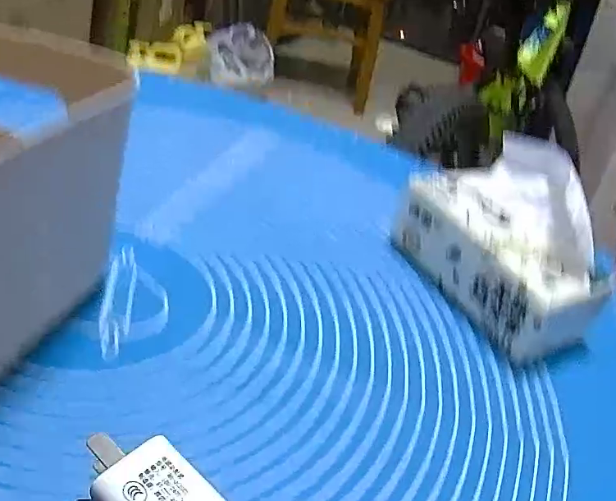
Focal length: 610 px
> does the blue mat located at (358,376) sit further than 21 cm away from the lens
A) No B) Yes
B
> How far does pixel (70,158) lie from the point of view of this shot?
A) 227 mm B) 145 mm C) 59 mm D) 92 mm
A
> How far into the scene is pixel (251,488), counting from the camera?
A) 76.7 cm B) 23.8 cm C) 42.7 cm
B
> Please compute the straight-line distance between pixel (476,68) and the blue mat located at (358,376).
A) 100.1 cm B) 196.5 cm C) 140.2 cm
B
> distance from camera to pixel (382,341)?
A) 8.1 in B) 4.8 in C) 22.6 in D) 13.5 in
D
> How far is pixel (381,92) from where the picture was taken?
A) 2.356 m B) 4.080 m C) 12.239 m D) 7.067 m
A
